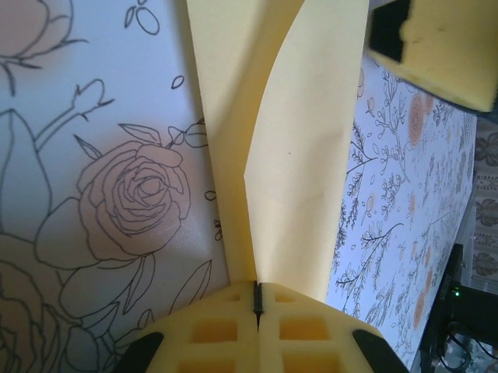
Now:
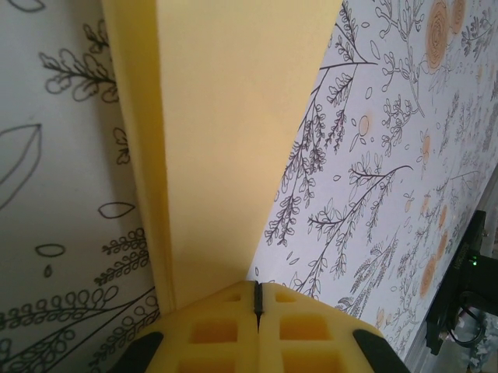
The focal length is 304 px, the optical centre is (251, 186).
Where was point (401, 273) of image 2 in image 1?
[398, 310]
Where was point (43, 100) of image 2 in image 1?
[213, 245]
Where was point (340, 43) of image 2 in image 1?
[354, 153]
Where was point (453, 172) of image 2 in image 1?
[433, 218]
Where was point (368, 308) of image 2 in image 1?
hidden
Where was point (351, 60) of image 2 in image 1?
[361, 161]
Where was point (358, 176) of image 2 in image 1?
[366, 242]
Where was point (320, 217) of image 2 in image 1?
[343, 279]
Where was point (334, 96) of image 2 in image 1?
[351, 190]
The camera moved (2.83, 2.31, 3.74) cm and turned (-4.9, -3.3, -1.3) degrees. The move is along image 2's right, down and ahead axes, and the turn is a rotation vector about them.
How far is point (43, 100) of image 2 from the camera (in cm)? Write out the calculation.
In image 1: (213, 245)
Lens distortion: small
Corrected for the turn = (213, 245) rotated by (4.9, 3.3, 1.3) degrees = (230, 217)
Parallax in x = 230 - 43 = 187 px
Pixels from centre = 230 - 251 = -21 px
Depth = (focal length * move right - pixels from centre * move ahead) / parallax = (304 * 2.83 - (-21) * 3.74) / 187 = (860.32 - (-78.54)) / 187 = 938.86 / 187 = 5.0 cm
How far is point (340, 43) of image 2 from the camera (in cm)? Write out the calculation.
In image 1: (354, 153)
Lens distortion: small
Corrected for the turn = (354, 153) rotated by (4.9, 3.3, 1.3) degrees = (376, 128)
Parallax in y = 128 - 43 = 85 px
Pixels from centre = 128 - 186 = -58 px
Depth = (focal length * move down - pixels from centre * move ahead) / parallax = (304 * 2.31 - (-58) * 3.74) / 85 = (702.24 - (-216.92)) / 85 = 919.16 / 85 = 10.8 cm
